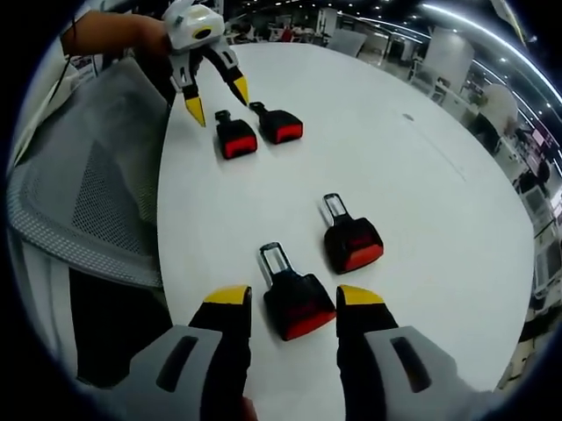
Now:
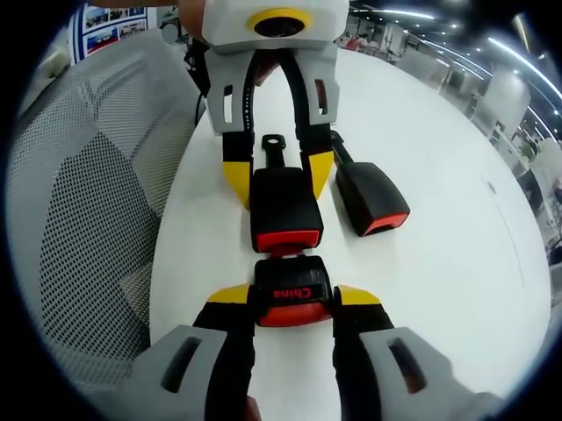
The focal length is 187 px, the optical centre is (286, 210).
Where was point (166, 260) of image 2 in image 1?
[163, 183]
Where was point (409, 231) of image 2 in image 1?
[311, 141]
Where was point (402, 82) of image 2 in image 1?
[325, 58]
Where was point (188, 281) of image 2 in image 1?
[177, 186]
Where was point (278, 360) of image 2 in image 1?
[233, 209]
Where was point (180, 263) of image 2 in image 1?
[172, 181]
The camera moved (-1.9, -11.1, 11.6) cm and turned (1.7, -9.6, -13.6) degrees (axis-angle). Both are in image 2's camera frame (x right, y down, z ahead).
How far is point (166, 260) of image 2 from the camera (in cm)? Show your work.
Same point in image 1: (163, 183)
Lens distortion: too large to triangulate
Depth: about 13.5 cm
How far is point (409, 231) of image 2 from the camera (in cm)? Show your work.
Same point in image 1: (311, 141)
Lens distortion: too large to triangulate
Depth: about 17.1 cm
